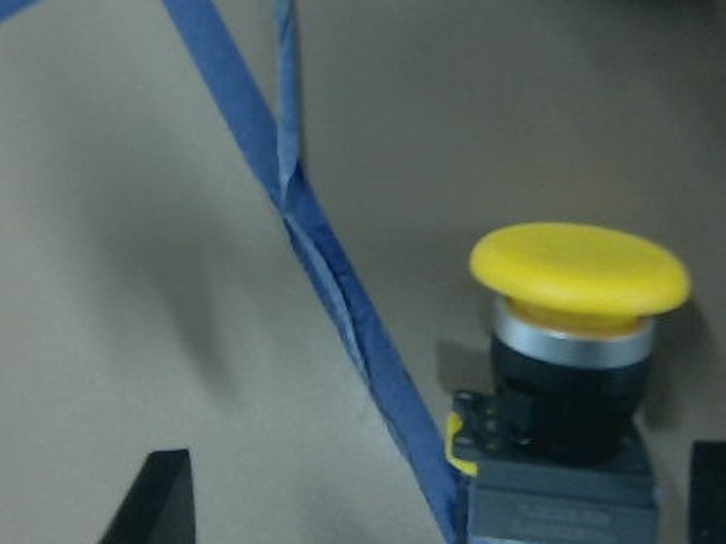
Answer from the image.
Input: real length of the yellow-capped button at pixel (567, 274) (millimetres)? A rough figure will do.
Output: My estimate is 39 mm.
